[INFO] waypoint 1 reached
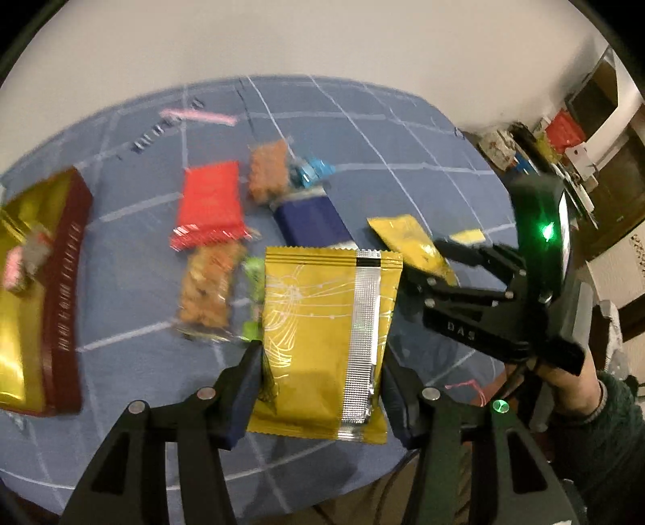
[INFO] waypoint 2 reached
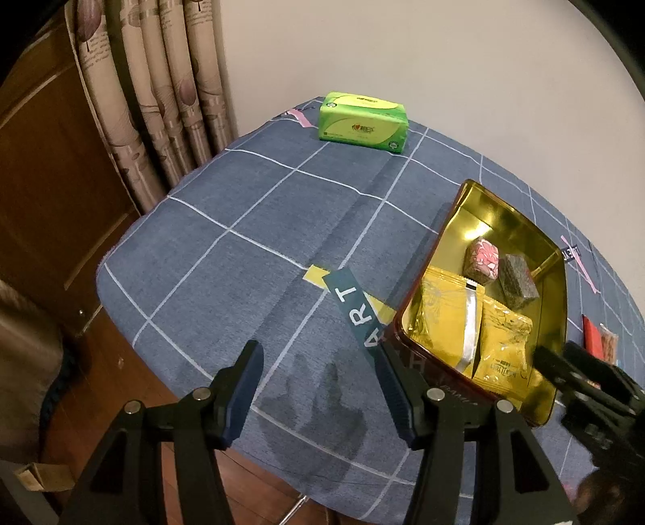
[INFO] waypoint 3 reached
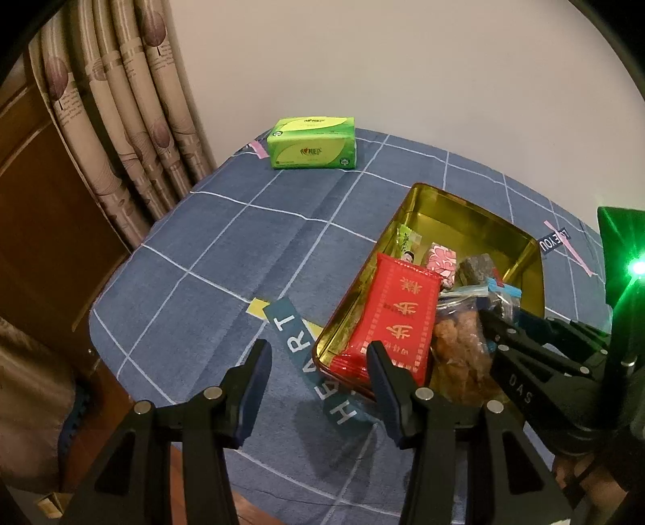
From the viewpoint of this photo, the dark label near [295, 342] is 21.1 cm away.
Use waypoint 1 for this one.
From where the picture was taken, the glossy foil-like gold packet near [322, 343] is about 10.1 cm away.
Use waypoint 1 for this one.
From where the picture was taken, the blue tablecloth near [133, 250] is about 17.8 cm away.
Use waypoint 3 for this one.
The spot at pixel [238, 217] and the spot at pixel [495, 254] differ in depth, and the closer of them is the spot at pixel [495, 254].
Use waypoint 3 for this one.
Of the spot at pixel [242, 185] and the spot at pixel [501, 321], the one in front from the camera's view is the spot at pixel [501, 321].
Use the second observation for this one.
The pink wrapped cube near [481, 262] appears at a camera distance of 21.4 cm.
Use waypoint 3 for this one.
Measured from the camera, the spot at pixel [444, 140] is 38.7 cm away.
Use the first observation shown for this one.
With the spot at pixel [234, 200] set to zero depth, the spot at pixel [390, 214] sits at 7.1 cm.
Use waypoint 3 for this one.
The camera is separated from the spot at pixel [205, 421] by 6.0 cm.
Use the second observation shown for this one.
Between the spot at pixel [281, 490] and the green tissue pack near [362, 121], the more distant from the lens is the spot at pixel [281, 490].
